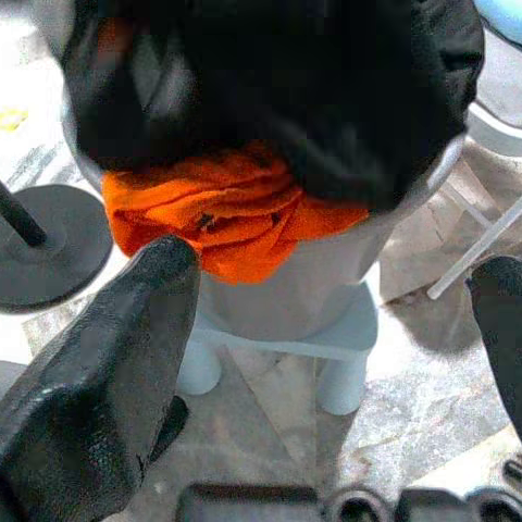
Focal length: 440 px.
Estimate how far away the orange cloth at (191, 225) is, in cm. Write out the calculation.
Physical span ≈ 11.7 cm
Endpoints: (116, 241), (317, 199)
Apparent span = √((317 - 116)² + (241 - 199)²) = 205 px
Distance = focal length × physical span / apparent span = 440 × 11.7 / 205 = 25.1 cm
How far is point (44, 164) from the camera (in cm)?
103.0
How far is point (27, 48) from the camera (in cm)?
121.6
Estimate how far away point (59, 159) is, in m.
1.041
